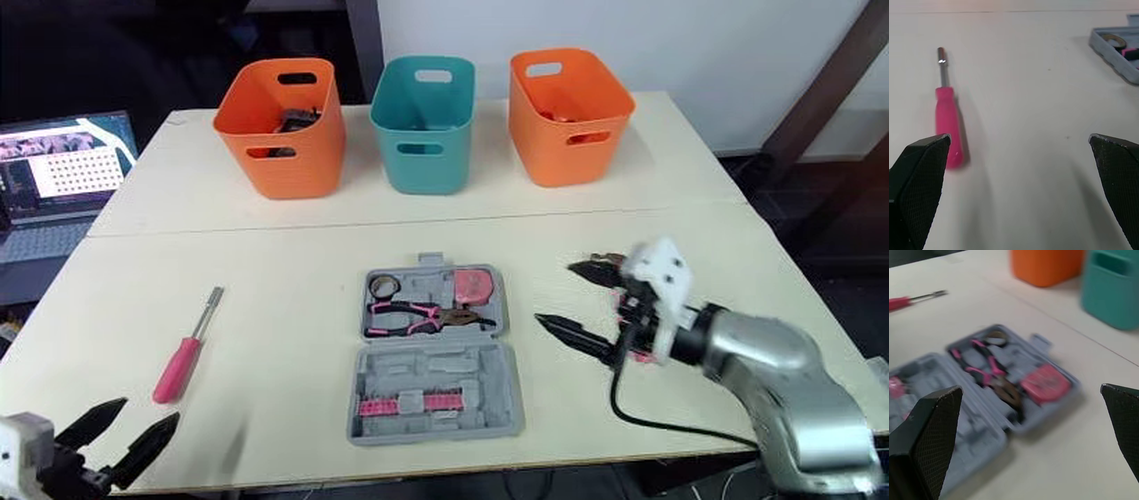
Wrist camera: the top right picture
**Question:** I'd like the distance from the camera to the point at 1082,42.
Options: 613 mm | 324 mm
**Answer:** 324 mm

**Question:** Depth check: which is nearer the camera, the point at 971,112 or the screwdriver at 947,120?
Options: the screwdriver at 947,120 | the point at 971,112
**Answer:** the screwdriver at 947,120

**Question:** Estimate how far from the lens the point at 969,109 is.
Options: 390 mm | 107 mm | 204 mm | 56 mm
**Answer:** 204 mm

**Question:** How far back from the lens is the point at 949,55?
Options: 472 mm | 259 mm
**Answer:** 259 mm

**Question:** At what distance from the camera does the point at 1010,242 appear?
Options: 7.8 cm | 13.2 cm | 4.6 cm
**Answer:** 13.2 cm

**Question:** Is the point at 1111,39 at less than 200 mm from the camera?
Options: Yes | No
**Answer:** No

